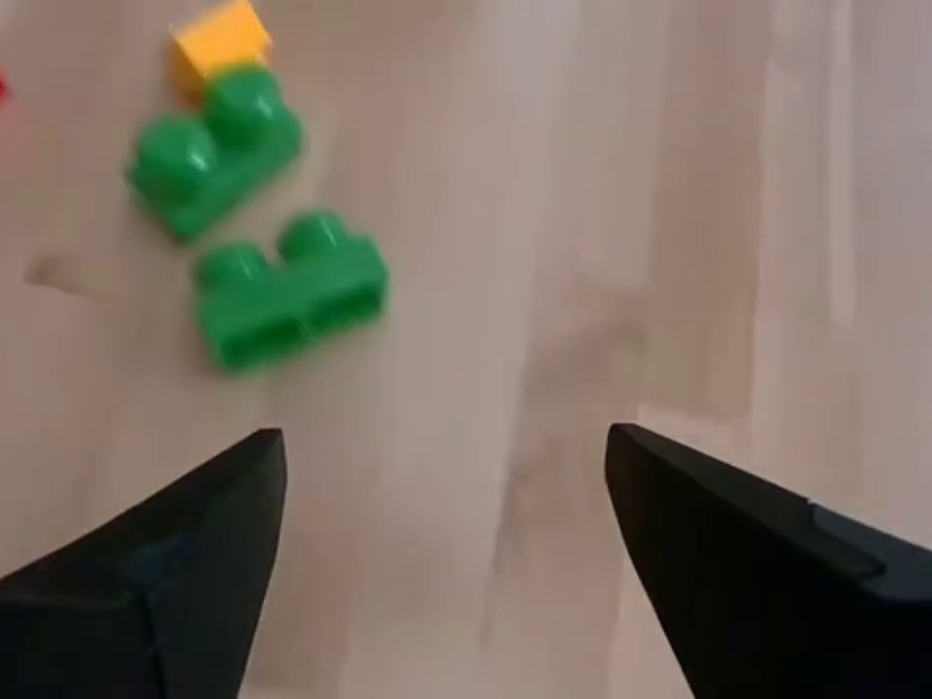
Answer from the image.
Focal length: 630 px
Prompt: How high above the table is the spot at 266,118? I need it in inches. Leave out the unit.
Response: 1.3

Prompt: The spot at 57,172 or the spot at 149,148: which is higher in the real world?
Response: spot at 149,148

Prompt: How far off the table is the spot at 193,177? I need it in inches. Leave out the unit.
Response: 1.4

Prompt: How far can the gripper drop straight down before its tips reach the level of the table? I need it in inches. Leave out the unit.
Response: 4.7

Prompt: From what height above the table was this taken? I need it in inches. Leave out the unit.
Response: 8.9

